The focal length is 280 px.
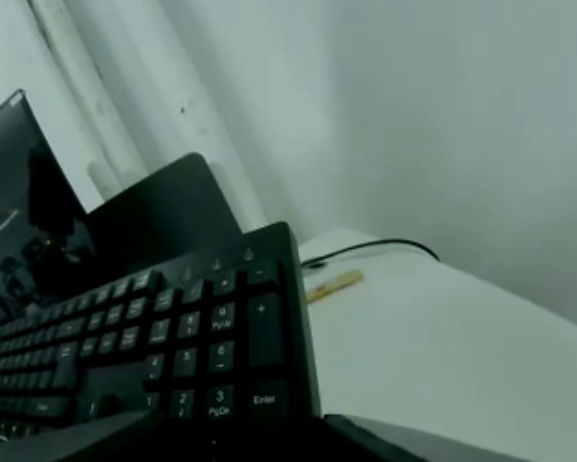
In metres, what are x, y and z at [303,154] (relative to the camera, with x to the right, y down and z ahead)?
(0.034, -0.168, 0.625)

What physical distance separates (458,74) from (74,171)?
0.625 metres

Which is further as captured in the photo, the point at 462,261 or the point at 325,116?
the point at 325,116

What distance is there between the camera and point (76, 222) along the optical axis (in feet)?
1.121

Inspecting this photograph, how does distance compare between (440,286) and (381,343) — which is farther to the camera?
(440,286)

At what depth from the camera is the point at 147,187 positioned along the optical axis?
0.461 metres

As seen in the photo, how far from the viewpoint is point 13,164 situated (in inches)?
11.97

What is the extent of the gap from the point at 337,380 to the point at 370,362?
0.108 feet

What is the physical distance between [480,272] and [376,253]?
0.143m

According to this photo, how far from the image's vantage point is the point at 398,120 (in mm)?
361

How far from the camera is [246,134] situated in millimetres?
595

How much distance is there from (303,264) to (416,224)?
185mm

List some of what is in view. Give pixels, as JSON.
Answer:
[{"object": "keyboard", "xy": [185, 345]}]

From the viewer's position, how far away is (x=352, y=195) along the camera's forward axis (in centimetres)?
53.6

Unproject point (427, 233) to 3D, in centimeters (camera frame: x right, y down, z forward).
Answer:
(19.8, 0.0, 38.9)

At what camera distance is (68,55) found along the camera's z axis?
449 mm

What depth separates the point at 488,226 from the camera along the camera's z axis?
287 mm

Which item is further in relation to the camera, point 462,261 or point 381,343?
point 462,261
